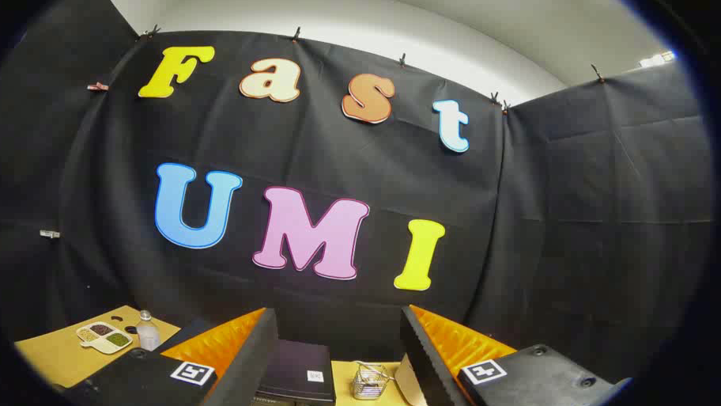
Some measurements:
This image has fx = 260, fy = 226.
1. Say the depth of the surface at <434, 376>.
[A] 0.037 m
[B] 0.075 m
B
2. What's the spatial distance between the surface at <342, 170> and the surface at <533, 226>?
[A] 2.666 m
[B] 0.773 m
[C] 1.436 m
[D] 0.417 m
B
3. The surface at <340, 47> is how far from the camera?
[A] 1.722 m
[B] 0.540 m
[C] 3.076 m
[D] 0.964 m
D
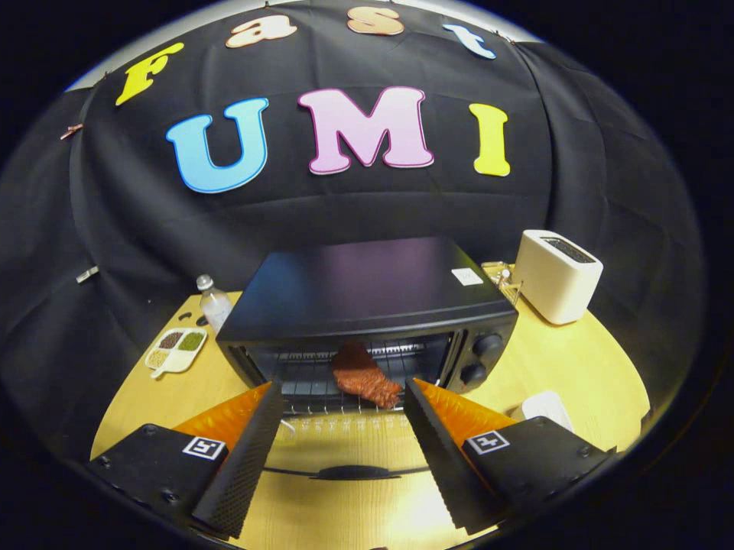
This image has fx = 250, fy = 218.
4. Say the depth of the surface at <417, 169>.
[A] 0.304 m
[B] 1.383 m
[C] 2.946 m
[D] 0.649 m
D
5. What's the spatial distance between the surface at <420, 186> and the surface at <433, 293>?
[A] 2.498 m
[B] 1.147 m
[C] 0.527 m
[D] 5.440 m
C
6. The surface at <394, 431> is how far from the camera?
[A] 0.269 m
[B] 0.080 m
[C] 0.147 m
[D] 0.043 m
A
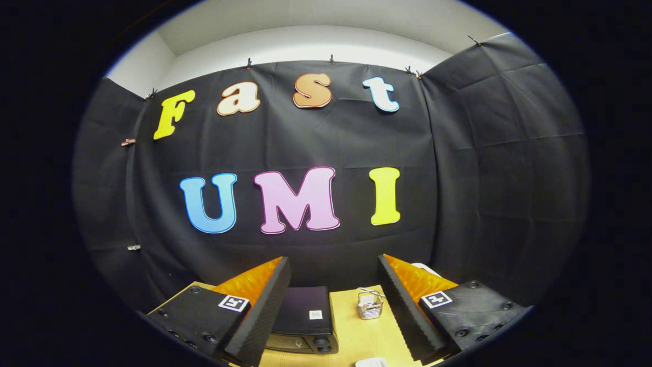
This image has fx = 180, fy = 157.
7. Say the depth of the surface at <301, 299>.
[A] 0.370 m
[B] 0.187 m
A
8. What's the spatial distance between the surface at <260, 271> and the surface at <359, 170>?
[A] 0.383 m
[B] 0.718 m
B
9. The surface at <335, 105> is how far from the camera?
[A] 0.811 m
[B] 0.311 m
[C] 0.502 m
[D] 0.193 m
A
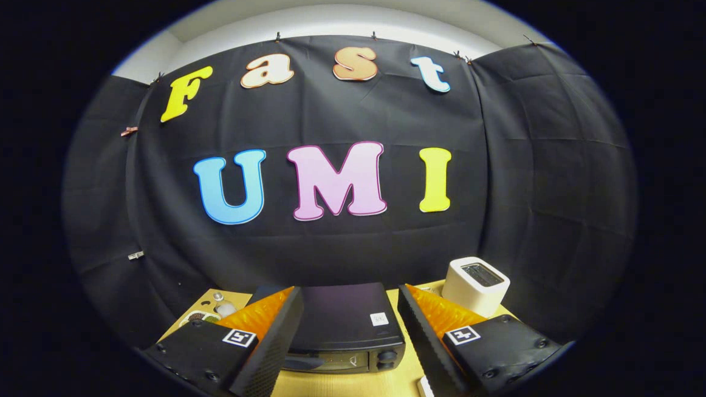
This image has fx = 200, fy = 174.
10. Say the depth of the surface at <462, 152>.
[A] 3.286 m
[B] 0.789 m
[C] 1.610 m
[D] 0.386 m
B
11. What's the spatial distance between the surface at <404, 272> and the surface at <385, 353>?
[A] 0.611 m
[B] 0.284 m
A
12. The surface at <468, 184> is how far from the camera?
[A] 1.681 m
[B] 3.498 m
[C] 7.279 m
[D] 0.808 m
D
